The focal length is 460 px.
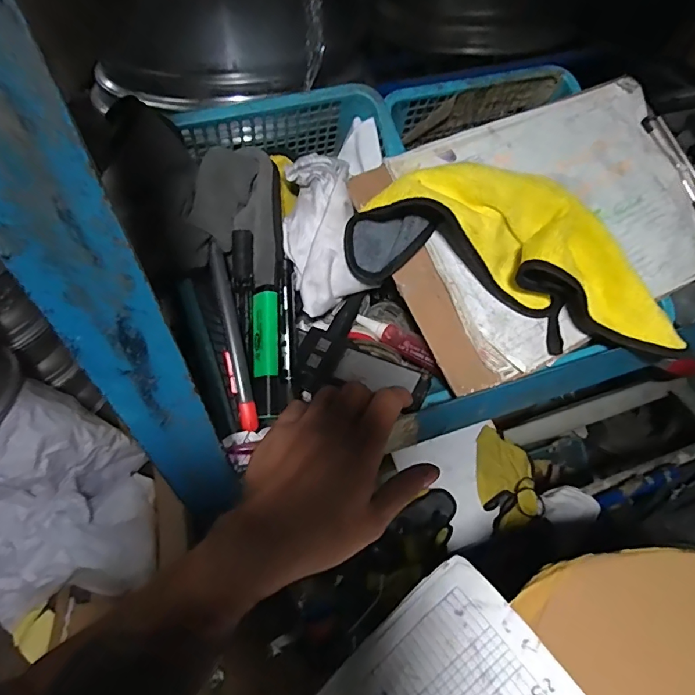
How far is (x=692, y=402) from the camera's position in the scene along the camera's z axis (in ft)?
3.522

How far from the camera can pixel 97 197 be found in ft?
0.515

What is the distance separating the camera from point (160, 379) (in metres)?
0.234

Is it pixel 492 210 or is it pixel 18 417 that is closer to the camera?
pixel 492 210

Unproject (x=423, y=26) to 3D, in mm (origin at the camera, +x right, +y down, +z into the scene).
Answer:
(165, -697, 1002)

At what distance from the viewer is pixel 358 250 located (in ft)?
1.289

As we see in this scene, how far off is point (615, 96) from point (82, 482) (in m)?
1.692

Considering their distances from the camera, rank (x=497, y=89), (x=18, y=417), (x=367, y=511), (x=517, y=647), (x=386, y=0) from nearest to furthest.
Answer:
1. (x=367, y=511)
2. (x=517, y=647)
3. (x=497, y=89)
4. (x=386, y=0)
5. (x=18, y=417)

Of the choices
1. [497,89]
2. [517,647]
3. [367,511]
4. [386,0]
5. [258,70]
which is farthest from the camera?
[386,0]

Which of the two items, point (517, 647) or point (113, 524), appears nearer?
point (517, 647)

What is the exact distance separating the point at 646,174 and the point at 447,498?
0.648 m

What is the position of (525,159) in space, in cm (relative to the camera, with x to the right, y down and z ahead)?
(17.4, -18.4, 45.1)

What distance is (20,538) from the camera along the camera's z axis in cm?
136.3

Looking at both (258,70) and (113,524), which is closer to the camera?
(258,70)

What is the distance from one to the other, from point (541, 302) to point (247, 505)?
11.63 inches

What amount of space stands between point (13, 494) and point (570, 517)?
1461 millimetres

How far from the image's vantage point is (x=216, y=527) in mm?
296

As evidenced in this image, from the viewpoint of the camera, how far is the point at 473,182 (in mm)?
371

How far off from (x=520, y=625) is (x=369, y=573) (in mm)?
455

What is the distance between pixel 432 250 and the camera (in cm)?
40.4

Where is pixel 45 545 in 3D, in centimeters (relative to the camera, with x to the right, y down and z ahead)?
(-91.2, 59.8, 139.0)

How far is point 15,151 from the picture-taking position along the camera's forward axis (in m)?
0.141

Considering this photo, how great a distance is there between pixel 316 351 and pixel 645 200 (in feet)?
1.187
